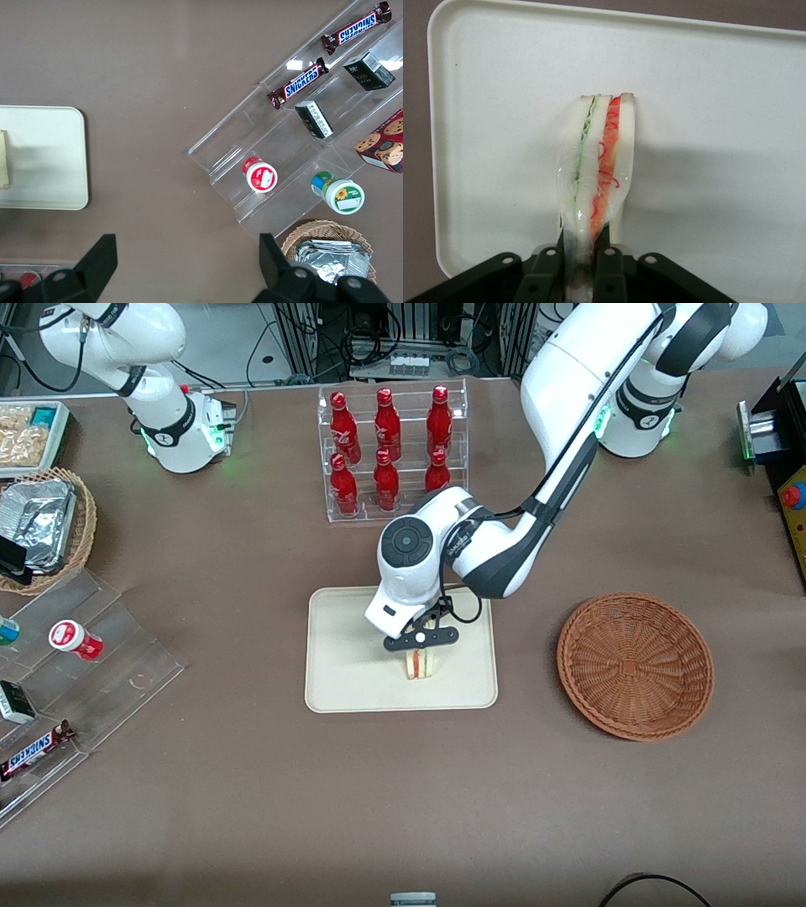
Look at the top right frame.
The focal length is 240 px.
Question: For this photo, is the point at (504, 135) or the sandwich @ (599, 171) closer to the camera?
Answer: sandwich @ (599, 171)

Question: How far is the point at (732, 182) from me, looking through this camera, in m? Leave out the unit.
Answer: 0.23

Question: In this picture, how far from the camera is the point at (472, 222), in m? Leave out the unit.
Answer: 0.24

Question: Please report the distance between the lens and the tray @ (718, 126). Give it in m. Leave out the unit.
Answer: 0.22

Question: how about the point at (480, 240), is it farther than 0.6 m from the camera
Answer: no

